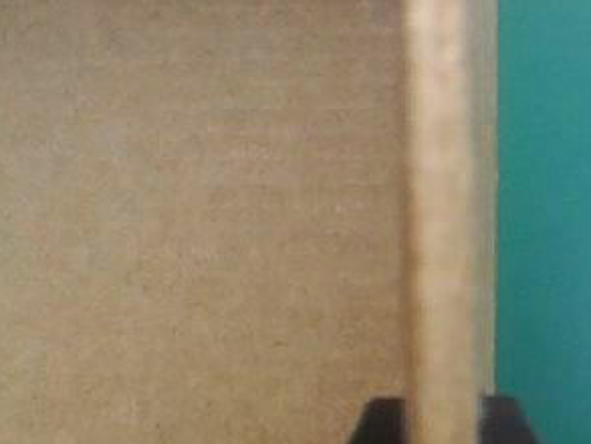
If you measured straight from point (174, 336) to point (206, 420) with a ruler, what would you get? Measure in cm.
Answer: 1.5 cm
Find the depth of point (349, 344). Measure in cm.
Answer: 16.6 cm
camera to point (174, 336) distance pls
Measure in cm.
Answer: 17.4 cm
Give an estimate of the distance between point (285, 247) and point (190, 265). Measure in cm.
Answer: 1.7 cm
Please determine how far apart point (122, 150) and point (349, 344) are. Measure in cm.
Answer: 5.0 cm
